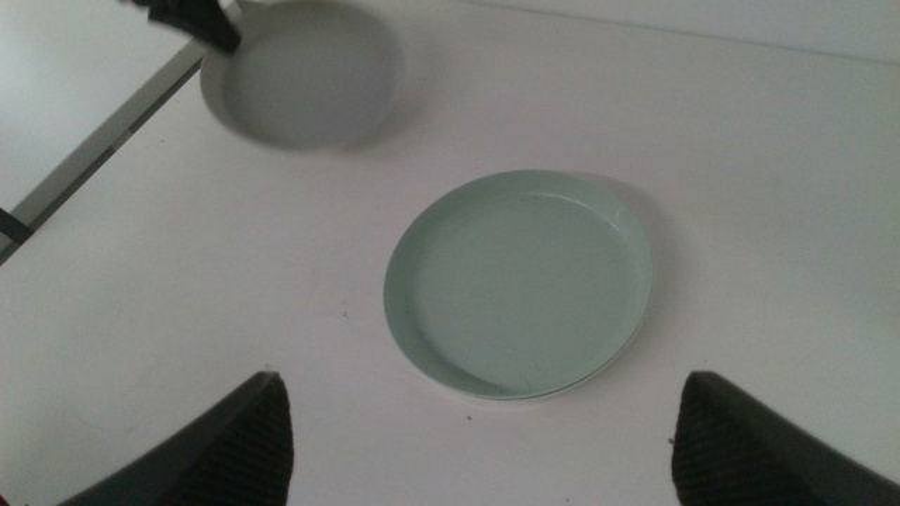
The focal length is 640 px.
### Scanning sideways across the image, starting from which edge, left or right, would the lifted grey-blue bowl @ (304,70) turn up later?
a. left b. right
b.

### If the photo were rotated a quarter turn counterclockwise, would the lifted grey-blue bowl @ (304,70) end up nearer the top or bottom?
a. bottom b. top
a.

